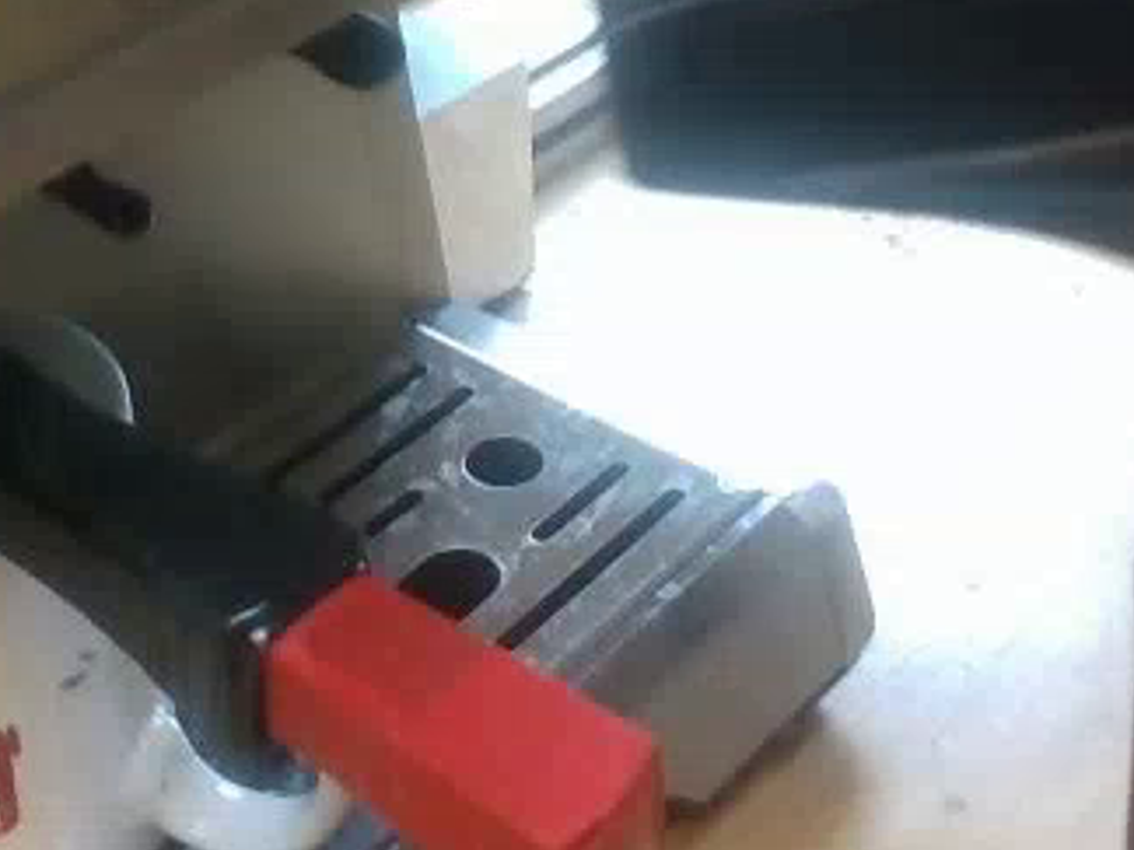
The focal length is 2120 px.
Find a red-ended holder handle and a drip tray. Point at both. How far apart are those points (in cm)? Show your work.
Red-ended holder handle: at (523, 788), depth ≈ 23.6 cm
Drip tray: at (701, 599), depth ≈ 45.7 cm
Gap across the image ≈ 6.2 cm
Depth gap = 45.7 − 23.6 = 22.1 cm
Distance = √(gap across the image² + depth gap²) = √(6.2² + 22.1²) = 23.0 cm
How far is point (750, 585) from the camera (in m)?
0.466
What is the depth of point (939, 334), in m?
0.611
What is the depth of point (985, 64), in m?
0.216
